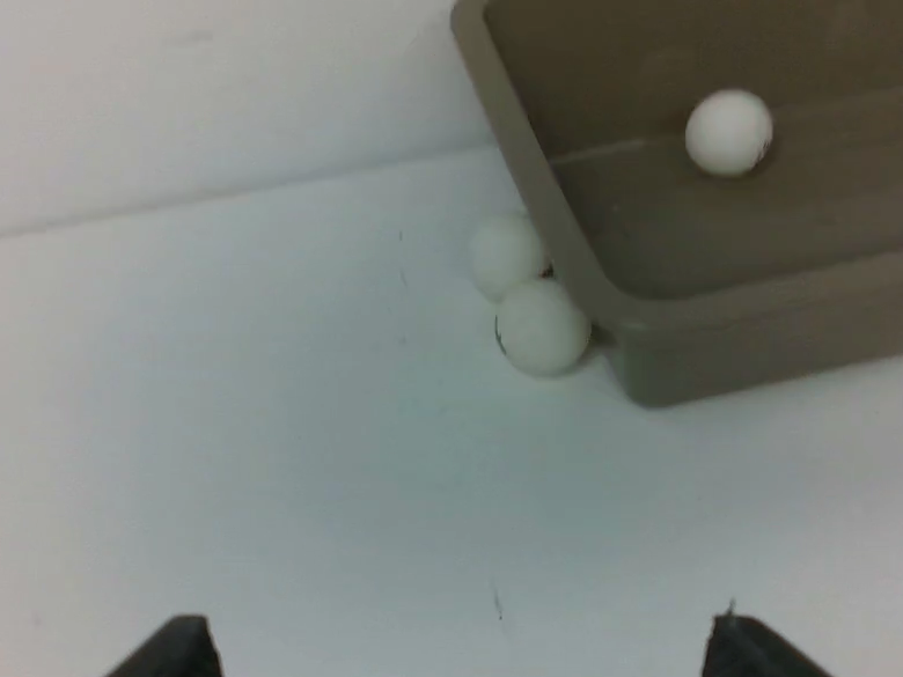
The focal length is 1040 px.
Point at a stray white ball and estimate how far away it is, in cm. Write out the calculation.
Pixel: (731, 125)
Edge pixels: (685, 133), (772, 133)
Apparent size = 772 - 685 = 87 px
True size ≈ 3.9 cm
Depth = focal length × true size / apparent size = 1040 × 3.9 / 87 = 46.6 cm
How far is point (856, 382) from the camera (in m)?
0.427
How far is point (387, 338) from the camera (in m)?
0.454
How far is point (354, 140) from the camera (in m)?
0.515
